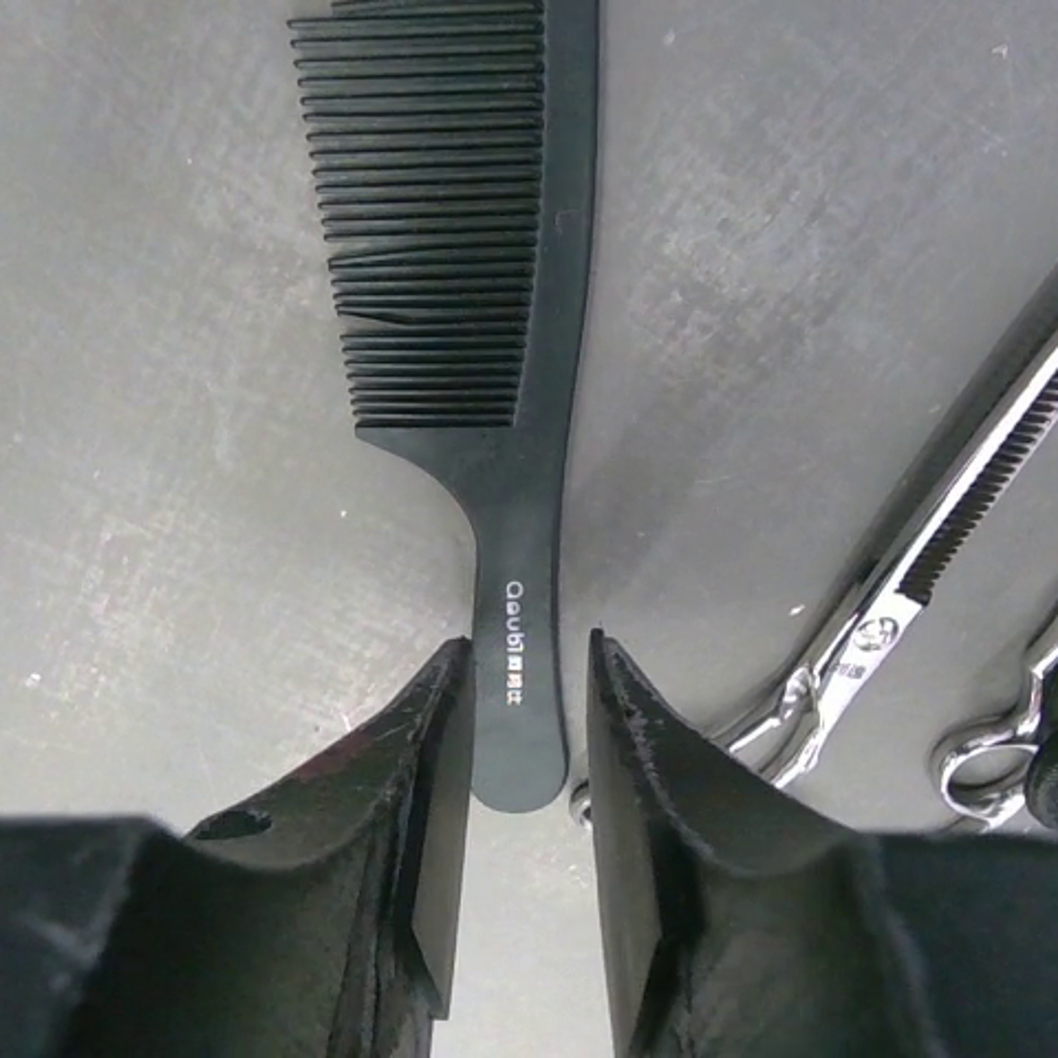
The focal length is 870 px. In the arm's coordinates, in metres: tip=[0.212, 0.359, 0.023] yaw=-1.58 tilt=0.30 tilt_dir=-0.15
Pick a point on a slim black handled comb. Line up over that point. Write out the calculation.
Slim black handled comb: pixel (448, 109)
Going straight down, the gripper lands at: (530, 623)
Error right in the image ≈ -0.010 m
Error up in the image ≈ 0.084 m
Image right, in the arm's axes = (cos(yaw), sin(yaw)) = (cos(-1.58), sin(-1.58)) = (-0.009, -1.000)
Image up, in the arm's axes = (-sin(yaw), cos(yaw)) = (1.000, -0.009)
Move = error right * image right + error up * image up = -0.010 * (-0.009, -1.000) + 0.084 * (1.000, -0.009) = (0.084, 0.009) m
Goal = tip + move = (0.212, 0.359) + (0.084, 0.009) = (0.296, 0.368) m
Length of the move = sqrt(0.084^2 + 0.009^2) = 0.084 m
Lined up already (within 0.02 m)? 0.084 >= 0.02, so no
